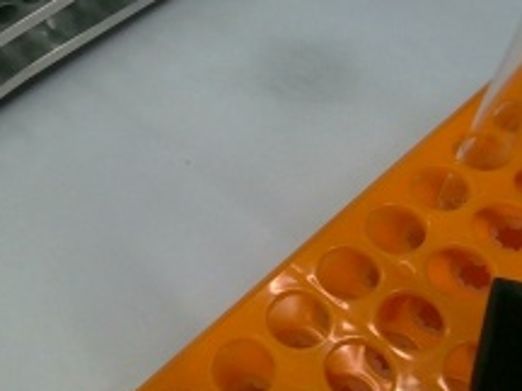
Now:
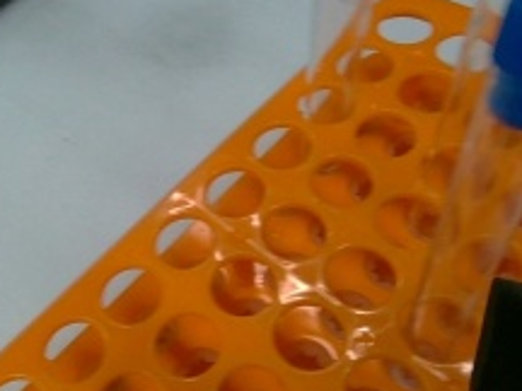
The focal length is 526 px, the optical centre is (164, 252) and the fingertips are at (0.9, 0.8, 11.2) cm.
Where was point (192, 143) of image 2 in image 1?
[314, 176]
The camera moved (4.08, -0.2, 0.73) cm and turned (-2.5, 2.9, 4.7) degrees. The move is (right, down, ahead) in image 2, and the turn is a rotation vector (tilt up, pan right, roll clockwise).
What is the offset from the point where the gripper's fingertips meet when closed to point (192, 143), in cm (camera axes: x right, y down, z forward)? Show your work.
Same point in image 1: (314, 176)
Lens distortion: small
Without the rotation = (314, 176) rotated by (2.5, -2.9, -4.7) degrees = (279, 143)
Disparity in x = 279 − 192 = 87 px
Pixels from centre = 279 − 164 = 115 px
Depth = (focal length × move right − pixels from centre × move ahead) / disparity = (526 × 4.08 − 115 × 0.73) / 87 = (2146.08 − 83.95) / 87 = 2062.13 / 87 = 23.7 cm
Right of the camera = (x − centre x) × depth / focal length = (192 − 164) × 23.7 / 526 = 1.3 cm
Down from the camera = (y − centre y) × depth / focal length = (143 − 252) × 23.7 / 526 = -4.9 cm
Offset = (right, down, depth) − fingertips = (1.3, -4.9, 23.7) − (0.9, 0.8, 11.2) = (0.4, -5.7, 12.5) cm
If I closed now, would that point be between the fingertips? no
